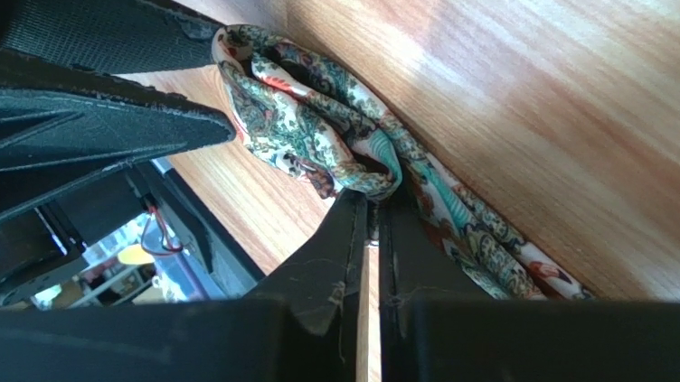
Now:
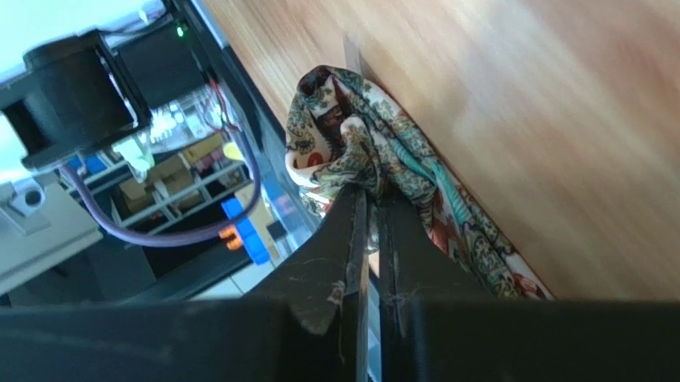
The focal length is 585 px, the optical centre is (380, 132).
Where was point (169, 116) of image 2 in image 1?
[100, 247]
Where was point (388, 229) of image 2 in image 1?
on the gripper
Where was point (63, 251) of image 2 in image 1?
out of view
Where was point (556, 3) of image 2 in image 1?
out of view
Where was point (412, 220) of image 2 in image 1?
on the gripper
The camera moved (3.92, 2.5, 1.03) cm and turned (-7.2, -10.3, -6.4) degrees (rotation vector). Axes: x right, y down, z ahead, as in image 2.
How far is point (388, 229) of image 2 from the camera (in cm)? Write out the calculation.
Match in image 1: it moves with the camera, so can't triangulate
Estimated depth ~ 11.0 cm
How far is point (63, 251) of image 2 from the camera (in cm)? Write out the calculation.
Match in image 1: out of view, so can't triangulate
Estimated depth ~ 98.9 cm
